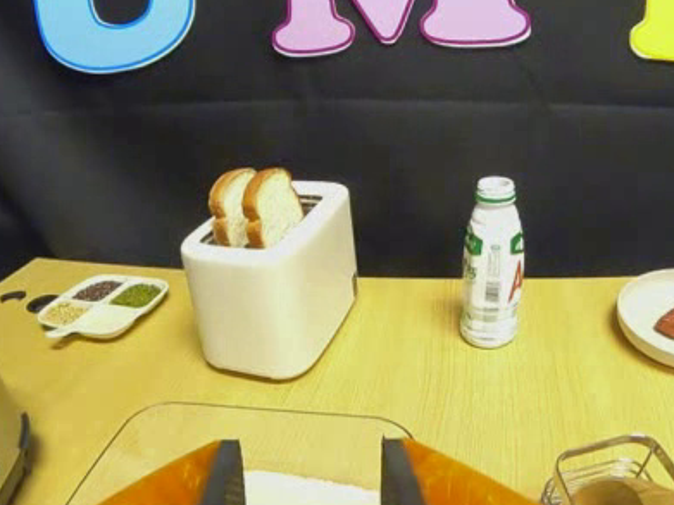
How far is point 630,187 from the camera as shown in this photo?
2.447ft

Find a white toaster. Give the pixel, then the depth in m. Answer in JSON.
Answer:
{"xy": [273, 299], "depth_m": 0.517}

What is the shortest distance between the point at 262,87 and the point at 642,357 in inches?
24.85

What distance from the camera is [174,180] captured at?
0.819m

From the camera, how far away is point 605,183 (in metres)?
0.750

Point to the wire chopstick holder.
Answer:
(609, 480)

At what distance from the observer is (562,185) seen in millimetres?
760

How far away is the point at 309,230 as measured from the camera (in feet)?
1.812

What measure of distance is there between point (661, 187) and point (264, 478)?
0.718 meters

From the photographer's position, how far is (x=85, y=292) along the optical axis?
0.730 meters

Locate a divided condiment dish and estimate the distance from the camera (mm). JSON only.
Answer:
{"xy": [100, 304], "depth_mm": 692}

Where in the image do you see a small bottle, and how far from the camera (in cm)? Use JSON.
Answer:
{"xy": [488, 264], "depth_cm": 54.8}

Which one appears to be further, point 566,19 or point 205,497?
point 566,19

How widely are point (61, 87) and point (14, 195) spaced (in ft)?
0.761

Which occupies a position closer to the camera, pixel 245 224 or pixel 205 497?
pixel 205 497

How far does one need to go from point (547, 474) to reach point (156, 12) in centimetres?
80.6

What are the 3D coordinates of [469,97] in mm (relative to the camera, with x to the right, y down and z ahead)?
(187, -241, 724)

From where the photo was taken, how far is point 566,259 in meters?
0.808

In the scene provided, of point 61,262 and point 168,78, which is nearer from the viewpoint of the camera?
point 168,78

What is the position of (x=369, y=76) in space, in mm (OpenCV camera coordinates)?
(47, -274, 727)

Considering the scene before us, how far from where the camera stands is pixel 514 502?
0.112 meters
